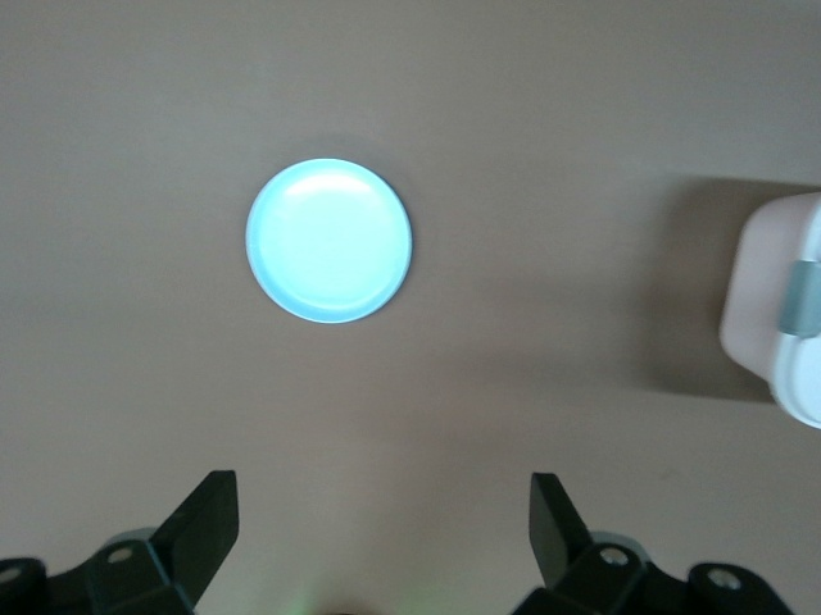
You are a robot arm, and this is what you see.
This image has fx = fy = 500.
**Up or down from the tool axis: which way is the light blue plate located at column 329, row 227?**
Up

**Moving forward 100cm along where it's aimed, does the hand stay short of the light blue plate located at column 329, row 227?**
No

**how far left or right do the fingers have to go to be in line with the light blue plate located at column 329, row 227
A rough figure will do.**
4in left

